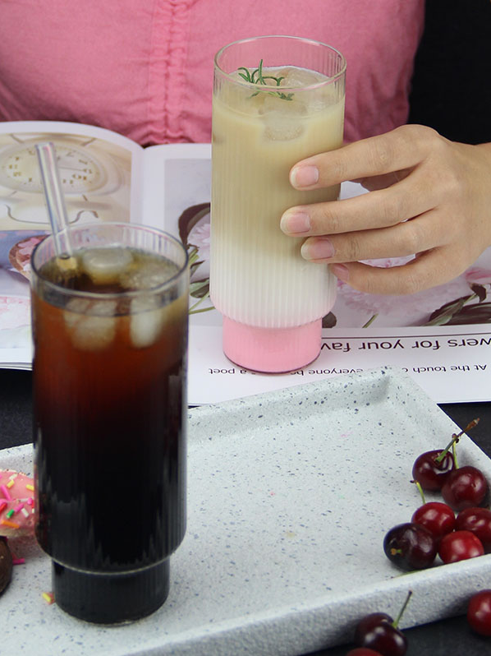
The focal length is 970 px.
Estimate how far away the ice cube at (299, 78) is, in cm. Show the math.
Opposite edges: (277, 77), (327, 77)
Actual size ≈ 3.8 cm
Size in the image = 327 − 277 = 50 px
Distance = focal length × actual size ÷ size in the image = 970 × 3.8 ÷ 50 = 73.7 cm
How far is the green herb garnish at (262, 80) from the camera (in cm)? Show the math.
Opposite edges: (238, 68), (292, 99)
Actual size ≈ 4.8 cm
Size in the image = √((292 − 238)² + (99 − 68)²) = 62 px
Distance = focal length × actual size ÷ size in the image = 970 × 4.8 ÷ 62 = 75.1 cm
